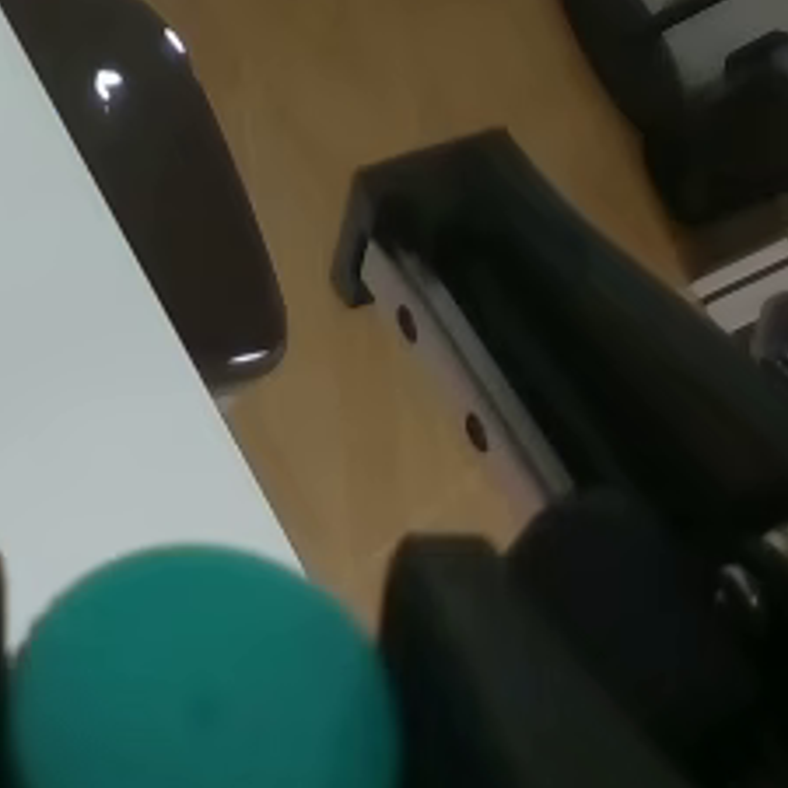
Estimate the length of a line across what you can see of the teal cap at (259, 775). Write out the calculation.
Real size ≈ 1.9 cm
Endpoints: (15, 775), (397, 775)
Apparent size = 397 - 15 = 382 px
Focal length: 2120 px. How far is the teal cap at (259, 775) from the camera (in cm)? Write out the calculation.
Distance from the camera = focal length × real size / apparent size = 2120 × 1.9 / 382 = 10.5 cm
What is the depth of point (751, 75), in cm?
406.0
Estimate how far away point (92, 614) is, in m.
0.113
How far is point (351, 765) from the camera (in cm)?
10.6
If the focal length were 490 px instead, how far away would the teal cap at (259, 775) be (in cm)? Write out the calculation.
Distance from the camera = focal length × real size / apparent size = 490 × 1.9 / 382 = 2.4 cm
